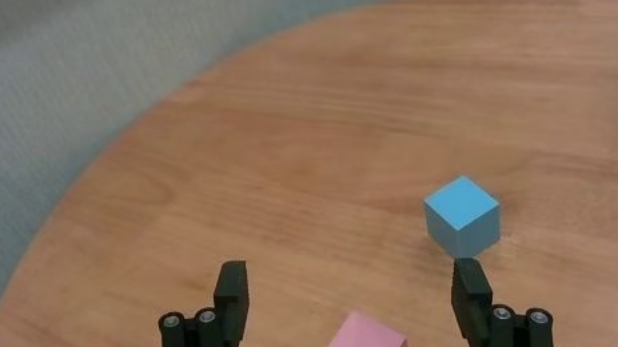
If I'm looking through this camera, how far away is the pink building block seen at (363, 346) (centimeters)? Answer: Approximately 24.1 cm.
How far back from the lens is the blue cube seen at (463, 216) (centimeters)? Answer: Approximately 28.4 cm.
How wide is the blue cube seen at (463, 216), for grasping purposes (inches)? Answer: Approximately 1.6 in.
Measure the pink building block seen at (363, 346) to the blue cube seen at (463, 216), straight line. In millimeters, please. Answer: Approximately 90 mm.
